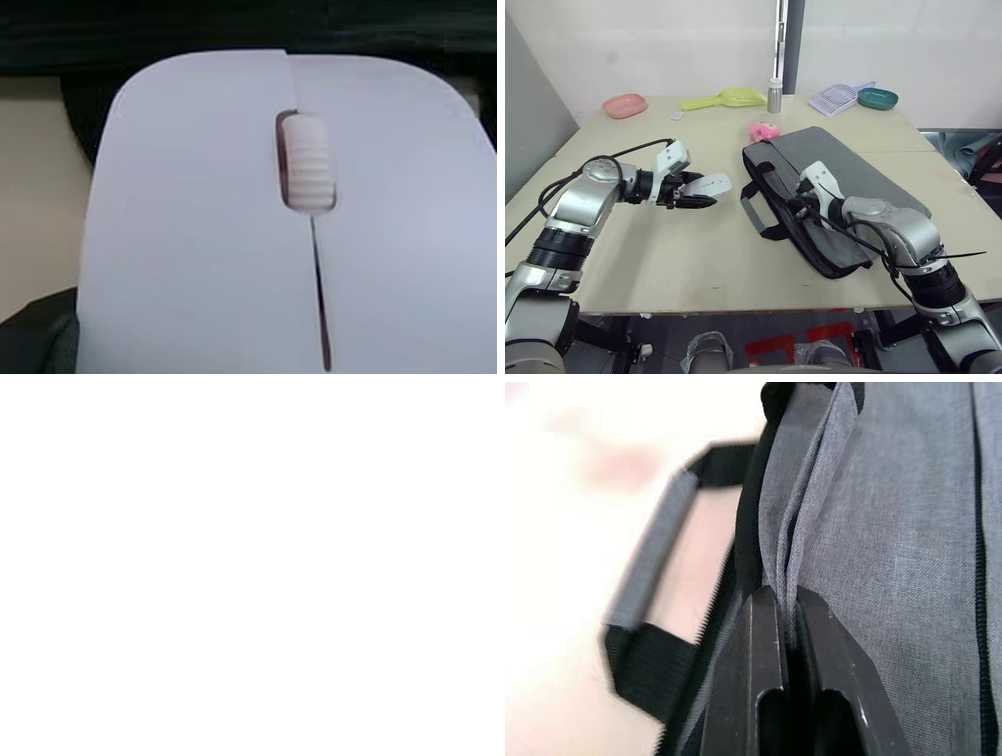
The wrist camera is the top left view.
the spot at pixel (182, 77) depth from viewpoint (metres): 0.10
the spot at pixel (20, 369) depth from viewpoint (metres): 0.07
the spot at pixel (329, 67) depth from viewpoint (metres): 0.10
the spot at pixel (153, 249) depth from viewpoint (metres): 0.08
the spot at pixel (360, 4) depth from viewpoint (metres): 0.20
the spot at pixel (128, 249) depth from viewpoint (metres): 0.08
